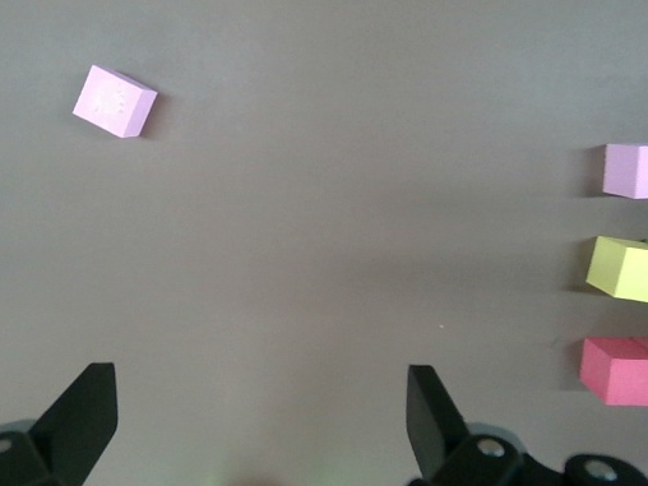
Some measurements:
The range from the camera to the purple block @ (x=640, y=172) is 54.5 cm.
